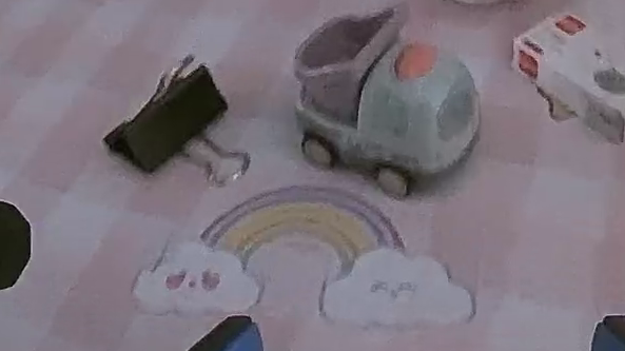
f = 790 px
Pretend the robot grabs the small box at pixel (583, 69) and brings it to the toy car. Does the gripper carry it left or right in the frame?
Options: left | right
left
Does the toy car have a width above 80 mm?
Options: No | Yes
No
